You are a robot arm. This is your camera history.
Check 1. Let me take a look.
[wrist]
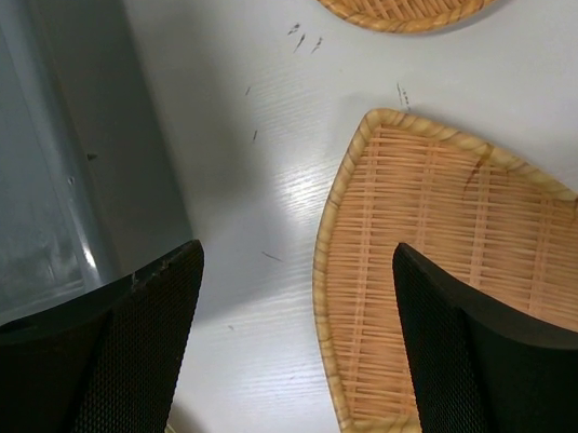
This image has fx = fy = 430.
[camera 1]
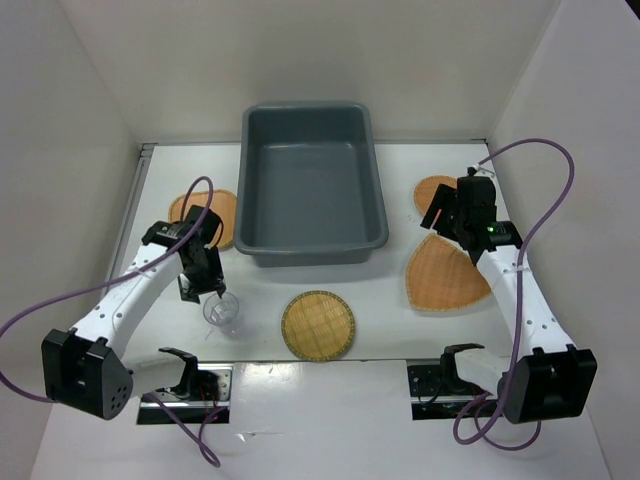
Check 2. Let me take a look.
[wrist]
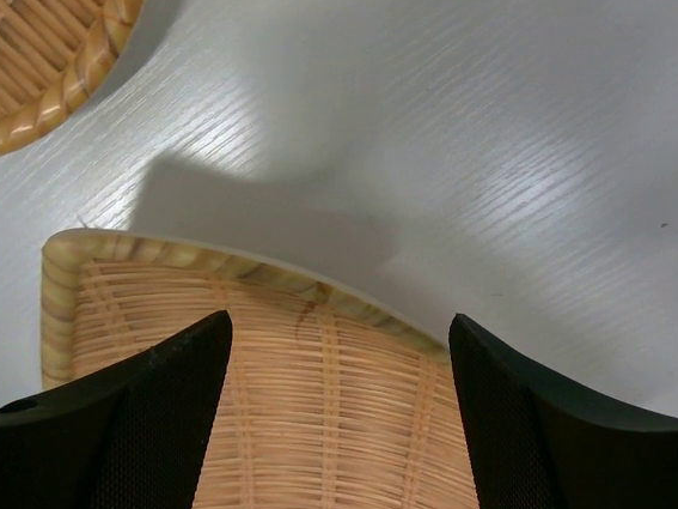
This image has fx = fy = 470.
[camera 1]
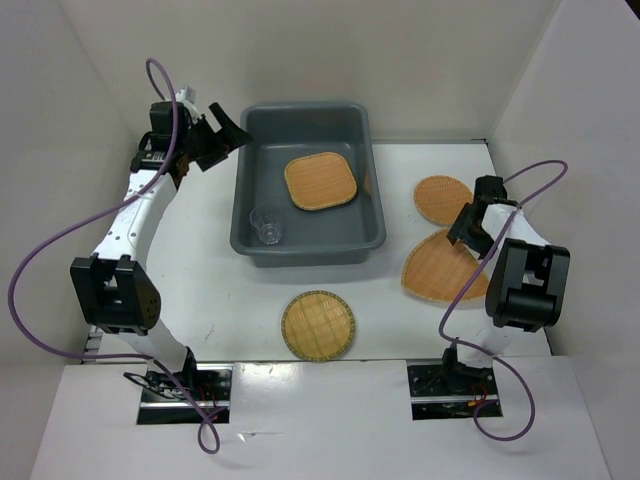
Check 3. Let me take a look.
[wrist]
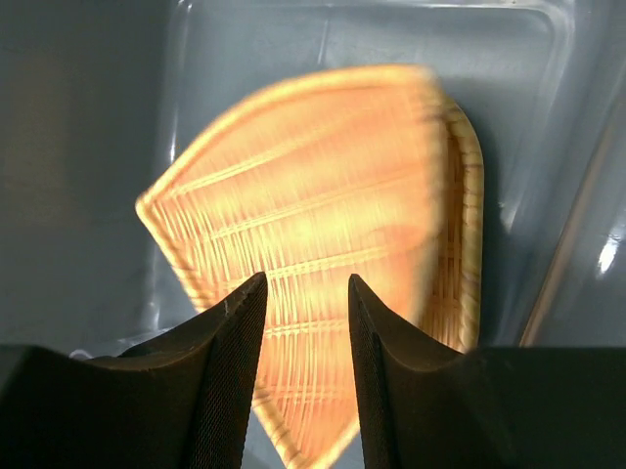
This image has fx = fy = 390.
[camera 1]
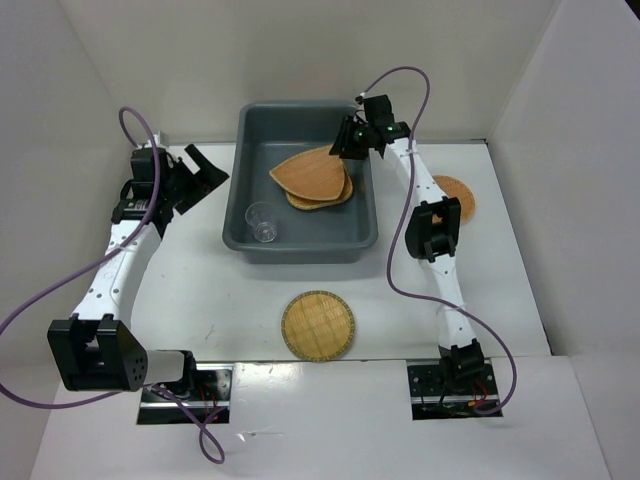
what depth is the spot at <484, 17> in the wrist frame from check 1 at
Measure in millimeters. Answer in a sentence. It's roughly 274 mm from the lens.
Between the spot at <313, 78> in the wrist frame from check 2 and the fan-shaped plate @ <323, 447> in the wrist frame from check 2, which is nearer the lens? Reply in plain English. Looks like the spot at <313, 78> in the wrist frame from check 2.
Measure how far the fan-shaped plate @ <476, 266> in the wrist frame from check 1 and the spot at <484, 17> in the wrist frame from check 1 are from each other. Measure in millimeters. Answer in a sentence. My estimate is 170 mm.
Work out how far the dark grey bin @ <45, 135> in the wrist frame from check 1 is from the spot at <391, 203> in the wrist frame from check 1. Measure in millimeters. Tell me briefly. Looks like 211 mm.
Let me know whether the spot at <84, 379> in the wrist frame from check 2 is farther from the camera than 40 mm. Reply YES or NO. YES
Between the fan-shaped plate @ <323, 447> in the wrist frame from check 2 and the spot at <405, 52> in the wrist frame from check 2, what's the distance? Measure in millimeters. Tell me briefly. 162 mm
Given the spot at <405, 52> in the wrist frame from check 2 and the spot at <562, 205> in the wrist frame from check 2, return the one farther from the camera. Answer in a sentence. My answer is the spot at <562, 205> in the wrist frame from check 2.
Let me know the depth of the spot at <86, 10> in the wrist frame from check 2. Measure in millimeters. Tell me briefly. Depth: 130 mm.
